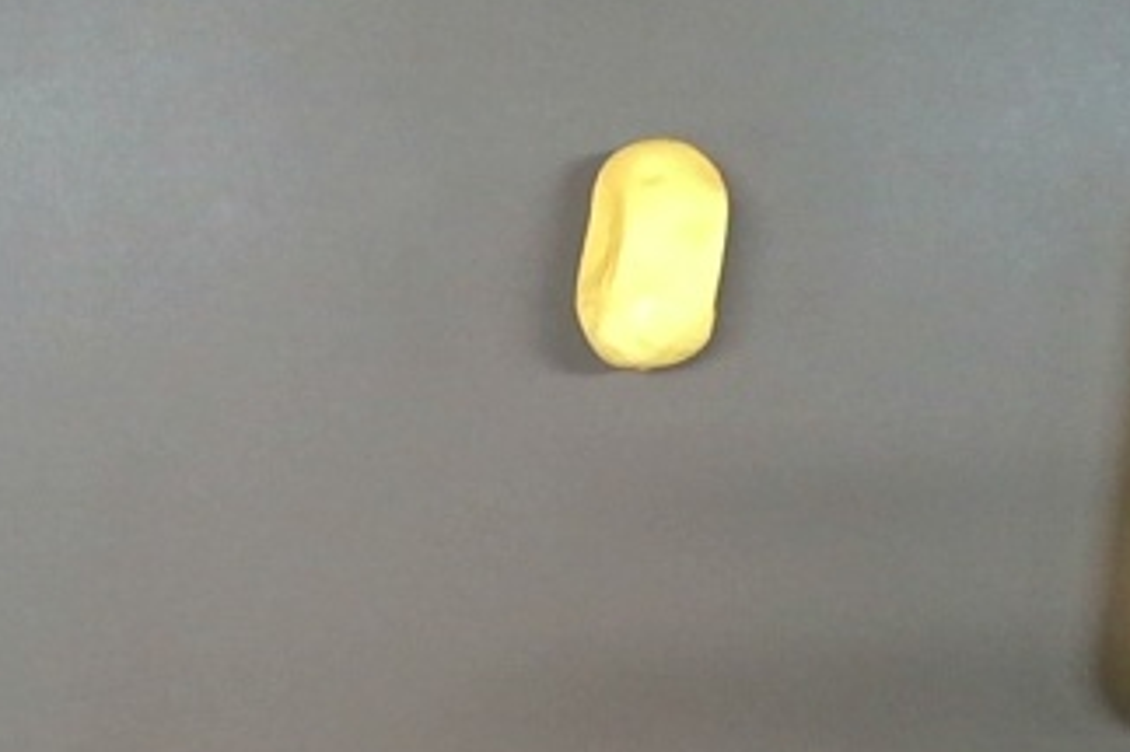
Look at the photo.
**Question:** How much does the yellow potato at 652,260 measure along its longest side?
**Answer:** approx. 9.3 cm

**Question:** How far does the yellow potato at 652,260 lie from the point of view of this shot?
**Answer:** approx. 54.7 cm

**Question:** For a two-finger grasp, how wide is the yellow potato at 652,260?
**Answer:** approx. 5.6 cm

